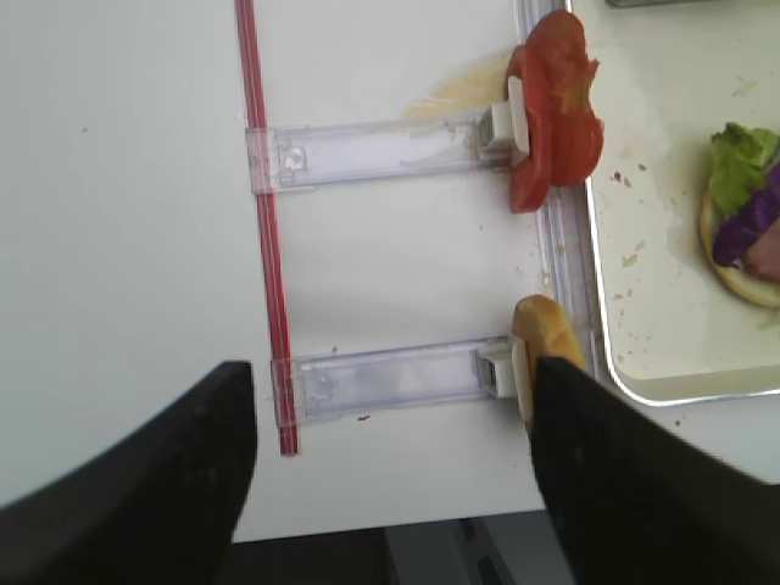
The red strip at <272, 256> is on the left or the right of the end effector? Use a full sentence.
Relative to my fingers, the red strip at <272, 256> is on my left.
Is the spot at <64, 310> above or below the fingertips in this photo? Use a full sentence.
The spot at <64, 310> appears above the fingertips in the photo.
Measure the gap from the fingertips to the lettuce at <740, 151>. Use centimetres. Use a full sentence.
The distance separating the lettuce at <740, 151> from the fingertips is 27.3 cm.
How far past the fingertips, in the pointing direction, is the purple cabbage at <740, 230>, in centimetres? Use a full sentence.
Along the tool axis, the purple cabbage at <740, 230> sits beyond the tool tip by 20.7 cm.
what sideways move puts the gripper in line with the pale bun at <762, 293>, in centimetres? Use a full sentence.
Centering the tool tip on the pale bun at <762, 293> calls for a sideways translation of 21.2 cm right.
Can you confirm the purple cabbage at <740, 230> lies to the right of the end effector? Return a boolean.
True
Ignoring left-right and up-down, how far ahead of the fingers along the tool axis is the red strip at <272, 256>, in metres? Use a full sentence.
In the gripper's forward direction, the gap from the tips to the red strip at <272, 256> measures 0.227 m.
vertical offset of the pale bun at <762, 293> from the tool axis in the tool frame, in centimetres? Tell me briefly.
Shift 6.9 cm down.
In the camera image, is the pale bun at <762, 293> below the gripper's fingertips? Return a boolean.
False.
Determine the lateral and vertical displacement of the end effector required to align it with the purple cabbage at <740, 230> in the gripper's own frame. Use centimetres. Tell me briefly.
You'd move 19.1 cm right and 3.2 cm down.
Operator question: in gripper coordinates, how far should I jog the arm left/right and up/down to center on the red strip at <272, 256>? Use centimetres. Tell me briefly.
It's 6.9 cm left and 5.3 cm down.
